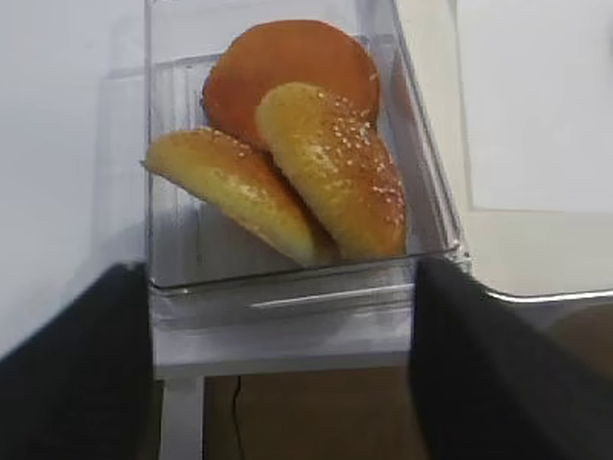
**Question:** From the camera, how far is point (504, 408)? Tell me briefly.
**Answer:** Roughly 8.3cm from the viewpoint.

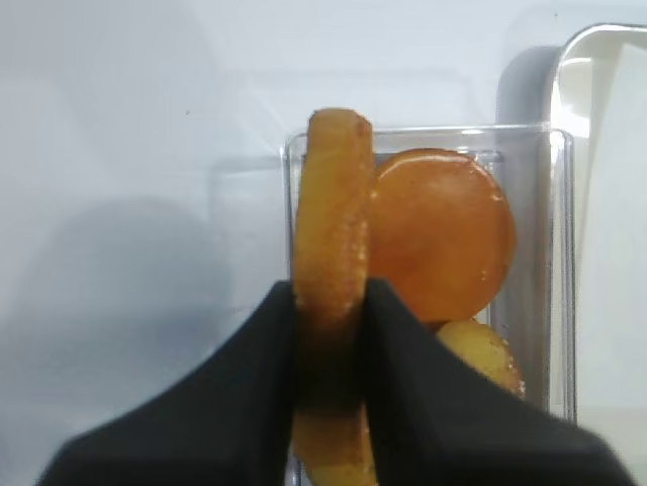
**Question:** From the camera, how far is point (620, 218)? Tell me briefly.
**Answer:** Roughly 29.1cm from the viewpoint.

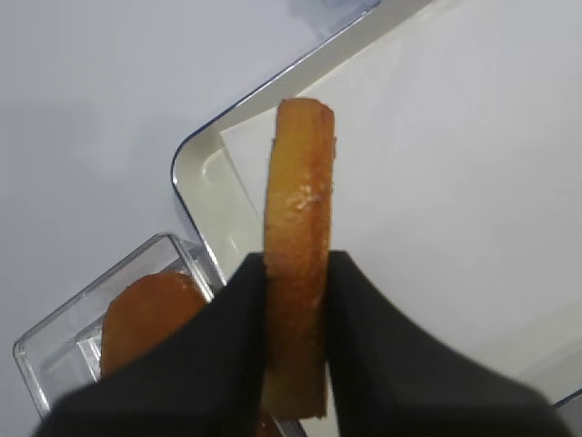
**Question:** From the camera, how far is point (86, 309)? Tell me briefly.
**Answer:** Roughly 34.6cm from the viewpoint.

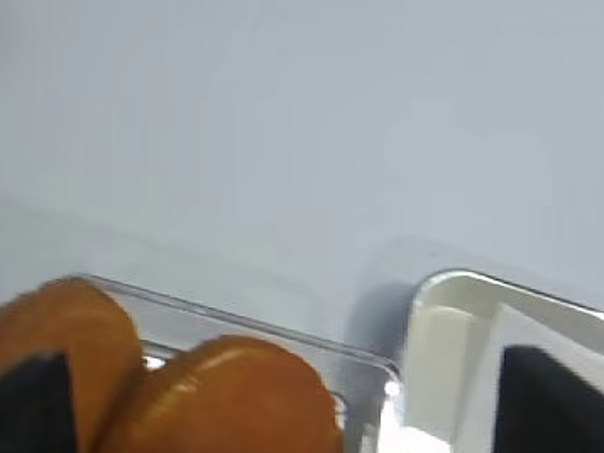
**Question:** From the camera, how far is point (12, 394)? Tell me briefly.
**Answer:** Roughly 10.0cm from the viewpoint.

